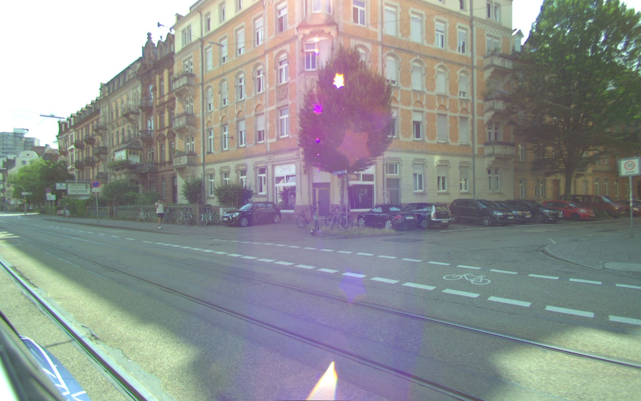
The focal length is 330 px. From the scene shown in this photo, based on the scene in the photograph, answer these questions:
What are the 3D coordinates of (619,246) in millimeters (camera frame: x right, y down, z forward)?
(9433, 1409, 10338)

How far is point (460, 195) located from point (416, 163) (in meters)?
5.38

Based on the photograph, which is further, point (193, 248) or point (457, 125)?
point (457, 125)

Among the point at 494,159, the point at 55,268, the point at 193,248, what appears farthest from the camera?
the point at 494,159

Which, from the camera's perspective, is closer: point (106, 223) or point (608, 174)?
point (106, 223)

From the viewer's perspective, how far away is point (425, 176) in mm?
26357

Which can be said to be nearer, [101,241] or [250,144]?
[101,241]

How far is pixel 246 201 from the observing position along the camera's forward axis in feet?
77.5

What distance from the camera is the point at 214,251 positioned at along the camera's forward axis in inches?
418

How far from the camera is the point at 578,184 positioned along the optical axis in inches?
1426

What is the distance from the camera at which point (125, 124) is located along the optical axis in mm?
45145

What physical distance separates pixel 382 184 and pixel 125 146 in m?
33.9

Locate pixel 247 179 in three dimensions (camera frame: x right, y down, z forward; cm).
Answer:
(-557, -154, 2727)

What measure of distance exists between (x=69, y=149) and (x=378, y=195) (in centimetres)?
6796

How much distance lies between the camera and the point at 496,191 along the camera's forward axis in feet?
98.9

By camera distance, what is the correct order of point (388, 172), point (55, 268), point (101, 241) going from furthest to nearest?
point (388, 172) → point (101, 241) → point (55, 268)

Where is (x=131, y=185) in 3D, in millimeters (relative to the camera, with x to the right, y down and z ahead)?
(-19925, -1479, 36124)

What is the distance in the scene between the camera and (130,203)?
3070 centimetres

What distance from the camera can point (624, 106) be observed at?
24209 millimetres

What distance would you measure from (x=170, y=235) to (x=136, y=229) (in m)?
5.55

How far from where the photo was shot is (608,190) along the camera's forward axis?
130 ft

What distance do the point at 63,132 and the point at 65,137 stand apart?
1.64 m

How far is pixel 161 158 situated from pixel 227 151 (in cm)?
1374
